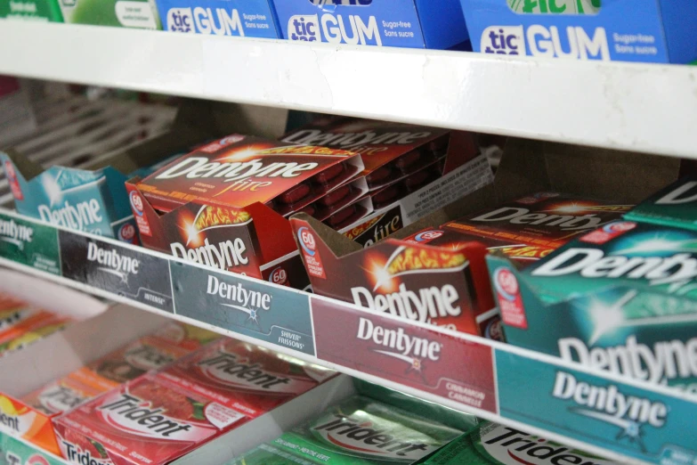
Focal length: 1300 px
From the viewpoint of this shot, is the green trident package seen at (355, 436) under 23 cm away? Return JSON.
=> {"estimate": false}
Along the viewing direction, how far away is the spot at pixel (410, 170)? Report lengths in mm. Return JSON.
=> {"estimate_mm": 458}
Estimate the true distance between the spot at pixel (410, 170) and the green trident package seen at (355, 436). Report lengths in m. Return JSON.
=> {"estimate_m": 0.101}
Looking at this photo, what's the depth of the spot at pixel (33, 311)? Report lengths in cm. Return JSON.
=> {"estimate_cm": 65.0}
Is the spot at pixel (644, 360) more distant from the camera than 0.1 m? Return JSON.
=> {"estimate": true}
